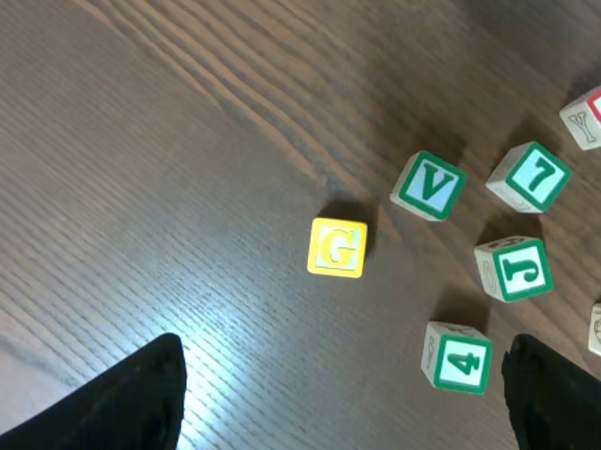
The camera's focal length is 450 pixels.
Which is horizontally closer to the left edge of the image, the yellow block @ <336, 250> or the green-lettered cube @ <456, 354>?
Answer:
the yellow block
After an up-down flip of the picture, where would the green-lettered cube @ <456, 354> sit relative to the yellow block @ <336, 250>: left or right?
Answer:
right
